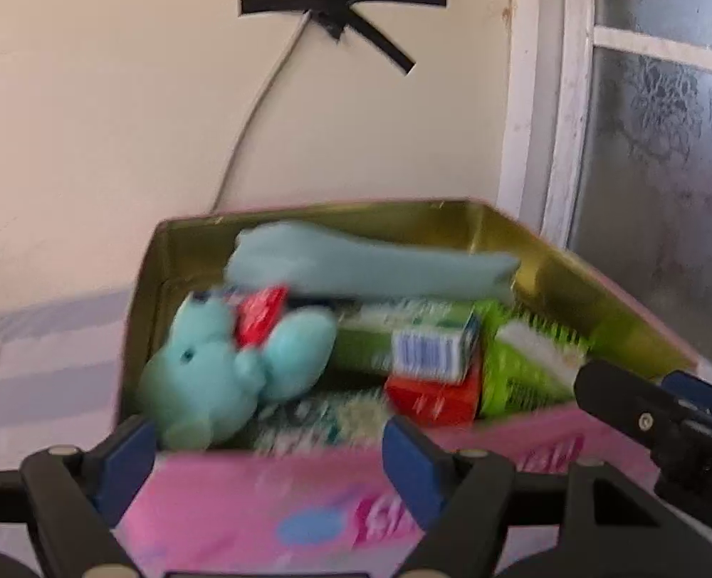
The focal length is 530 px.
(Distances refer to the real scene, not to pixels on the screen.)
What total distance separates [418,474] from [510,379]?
0.184m

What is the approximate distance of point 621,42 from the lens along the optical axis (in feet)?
1.671

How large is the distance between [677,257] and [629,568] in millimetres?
570

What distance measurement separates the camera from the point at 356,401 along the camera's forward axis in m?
0.291

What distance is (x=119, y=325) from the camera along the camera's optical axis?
40.2cm

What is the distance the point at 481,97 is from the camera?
60.1 centimetres

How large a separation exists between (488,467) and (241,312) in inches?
8.09

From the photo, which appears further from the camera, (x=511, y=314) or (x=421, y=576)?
(x=511, y=314)

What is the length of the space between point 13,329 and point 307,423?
11.44 inches

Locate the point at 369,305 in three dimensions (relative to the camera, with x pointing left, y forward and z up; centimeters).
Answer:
(-0.8, 33.4, -1.0)

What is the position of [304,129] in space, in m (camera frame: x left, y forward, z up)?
(0.048, 0.505, 0.156)

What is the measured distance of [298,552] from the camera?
21.3cm

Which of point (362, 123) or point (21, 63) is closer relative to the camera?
point (21, 63)

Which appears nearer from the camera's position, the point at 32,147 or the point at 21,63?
the point at 21,63

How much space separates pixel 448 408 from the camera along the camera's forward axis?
0.298 meters

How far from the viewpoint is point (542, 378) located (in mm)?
293

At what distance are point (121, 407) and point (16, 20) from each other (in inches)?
13.49

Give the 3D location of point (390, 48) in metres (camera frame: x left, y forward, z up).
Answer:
(-0.043, 0.516, 0.249)

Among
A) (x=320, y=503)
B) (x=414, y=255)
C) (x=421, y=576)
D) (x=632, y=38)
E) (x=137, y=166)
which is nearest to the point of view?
(x=421, y=576)

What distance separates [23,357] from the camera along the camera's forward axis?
13.66 inches

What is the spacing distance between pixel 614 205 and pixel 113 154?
0.552m

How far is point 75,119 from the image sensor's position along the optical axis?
0.390m

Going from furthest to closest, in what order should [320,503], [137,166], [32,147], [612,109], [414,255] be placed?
1. [612,109]
2. [137,166]
3. [32,147]
4. [414,255]
5. [320,503]
